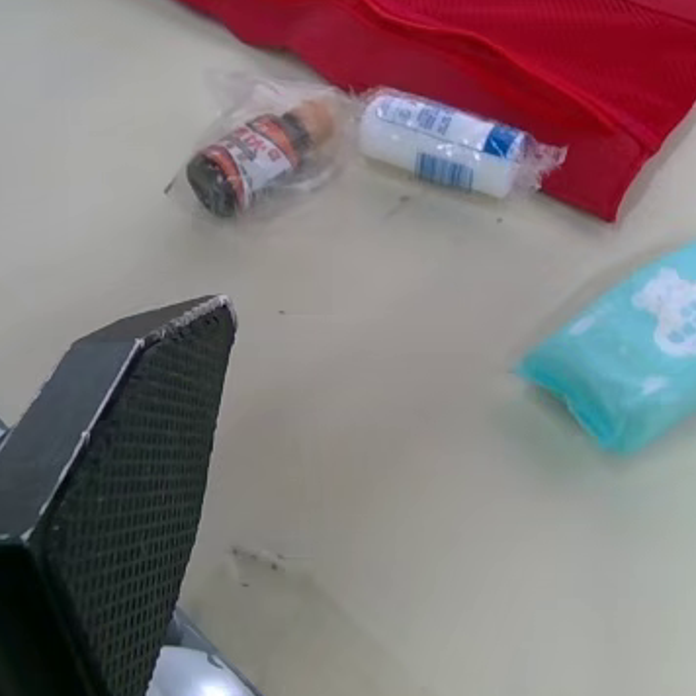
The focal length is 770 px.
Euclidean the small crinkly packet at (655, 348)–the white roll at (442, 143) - 11.9 cm
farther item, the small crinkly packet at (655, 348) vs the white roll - The white roll
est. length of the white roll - 6.6 cm
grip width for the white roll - 3.2 cm
